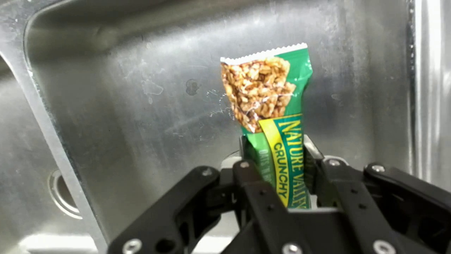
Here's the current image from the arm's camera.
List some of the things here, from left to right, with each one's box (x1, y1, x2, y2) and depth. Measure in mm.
- stainless steel sink: [0, 0, 451, 253], 392 mm
- stainless steel sink: [0, 58, 97, 254], 602 mm

